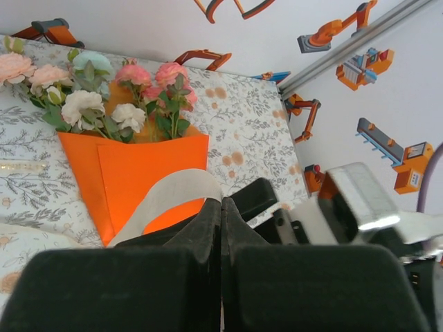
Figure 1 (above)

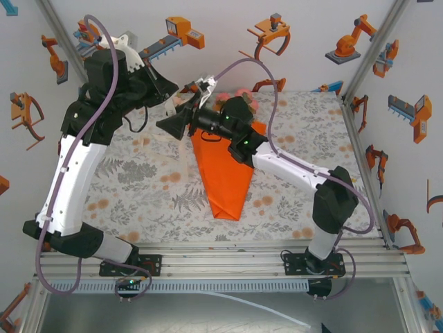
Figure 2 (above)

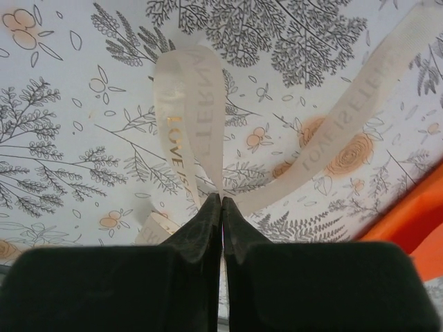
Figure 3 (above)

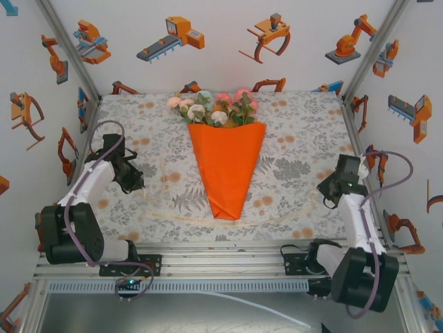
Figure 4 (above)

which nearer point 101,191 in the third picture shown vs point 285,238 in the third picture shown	point 101,191 in the third picture shown
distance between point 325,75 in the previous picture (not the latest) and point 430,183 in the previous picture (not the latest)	17.2 cm
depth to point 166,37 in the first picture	64.0 cm
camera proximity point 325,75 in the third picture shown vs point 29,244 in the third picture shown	point 325,75 in the third picture shown
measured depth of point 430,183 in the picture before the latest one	25.7 cm
